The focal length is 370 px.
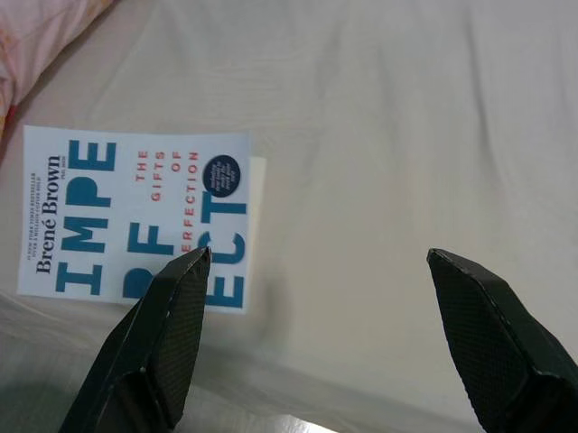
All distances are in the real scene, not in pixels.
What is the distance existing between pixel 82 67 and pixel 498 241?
0.496m

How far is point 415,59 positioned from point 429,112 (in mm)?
86

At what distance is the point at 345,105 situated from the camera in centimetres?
39.3

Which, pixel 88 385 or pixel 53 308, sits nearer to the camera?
pixel 88 385

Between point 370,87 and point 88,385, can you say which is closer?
point 88,385

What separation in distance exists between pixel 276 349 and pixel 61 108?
351 millimetres

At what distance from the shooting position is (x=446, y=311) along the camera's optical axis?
3.87 inches

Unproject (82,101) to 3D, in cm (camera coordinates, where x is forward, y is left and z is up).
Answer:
(40.7, 23.3, 12.5)

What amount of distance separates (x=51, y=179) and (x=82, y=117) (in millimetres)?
112

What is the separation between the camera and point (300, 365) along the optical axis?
0.282 metres

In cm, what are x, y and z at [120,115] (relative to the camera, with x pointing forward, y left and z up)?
(39.5, 18.4, 10.5)

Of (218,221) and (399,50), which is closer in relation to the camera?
(218,221)

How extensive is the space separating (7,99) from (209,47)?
0.225m

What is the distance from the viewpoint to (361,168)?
0.353 m

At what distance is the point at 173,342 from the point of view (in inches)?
3.02

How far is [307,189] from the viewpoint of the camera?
13.37 inches

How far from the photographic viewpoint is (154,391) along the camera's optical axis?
0.222 ft

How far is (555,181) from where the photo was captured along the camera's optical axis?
361 mm

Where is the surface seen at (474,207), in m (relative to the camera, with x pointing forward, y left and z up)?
(0.339, -0.175, 0.005)

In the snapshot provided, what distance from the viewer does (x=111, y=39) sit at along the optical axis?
18.23 inches

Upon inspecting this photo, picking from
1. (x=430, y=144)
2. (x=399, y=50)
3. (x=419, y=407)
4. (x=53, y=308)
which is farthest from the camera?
(x=399, y=50)

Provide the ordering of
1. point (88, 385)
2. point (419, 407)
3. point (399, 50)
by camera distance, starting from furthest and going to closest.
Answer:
point (399, 50), point (419, 407), point (88, 385)

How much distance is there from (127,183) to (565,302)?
1.267 ft
